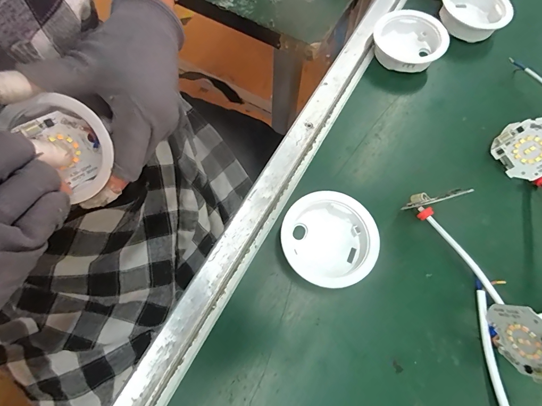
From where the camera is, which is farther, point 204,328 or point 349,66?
point 349,66

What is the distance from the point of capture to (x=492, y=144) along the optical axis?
29.3cm

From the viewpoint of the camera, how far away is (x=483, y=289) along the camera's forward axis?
24.3 centimetres

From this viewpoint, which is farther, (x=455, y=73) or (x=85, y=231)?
(x=455, y=73)

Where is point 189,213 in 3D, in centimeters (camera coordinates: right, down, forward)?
(-10.1, 1.3, 39.1)

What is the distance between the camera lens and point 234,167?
43.8cm

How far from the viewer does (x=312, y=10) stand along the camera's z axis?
0.41m

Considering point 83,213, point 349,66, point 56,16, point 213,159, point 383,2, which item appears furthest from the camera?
point 383,2

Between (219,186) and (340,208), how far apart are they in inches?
8.44

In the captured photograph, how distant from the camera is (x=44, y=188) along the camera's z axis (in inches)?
6.59

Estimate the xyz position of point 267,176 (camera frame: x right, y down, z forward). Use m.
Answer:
(-0.003, -0.022, 0.268)

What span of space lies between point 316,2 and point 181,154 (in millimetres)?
262

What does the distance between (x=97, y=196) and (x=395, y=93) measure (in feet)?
0.99

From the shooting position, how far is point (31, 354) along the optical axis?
1.106 ft

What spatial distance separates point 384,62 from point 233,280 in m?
0.27

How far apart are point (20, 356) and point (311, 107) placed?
40.3 cm

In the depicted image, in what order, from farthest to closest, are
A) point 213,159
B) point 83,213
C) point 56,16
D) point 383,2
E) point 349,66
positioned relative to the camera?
point 383,2, point 213,159, point 349,66, point 83,213, point 56,16

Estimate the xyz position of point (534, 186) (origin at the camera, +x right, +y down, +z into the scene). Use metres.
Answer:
(0.237, -0.015, 0.285)

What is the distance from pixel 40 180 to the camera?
0.548ft

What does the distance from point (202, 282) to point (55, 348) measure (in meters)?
0.22

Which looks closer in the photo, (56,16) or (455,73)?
(56,16)

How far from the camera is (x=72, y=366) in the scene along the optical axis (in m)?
0.34

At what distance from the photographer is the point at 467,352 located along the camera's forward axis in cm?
23.1
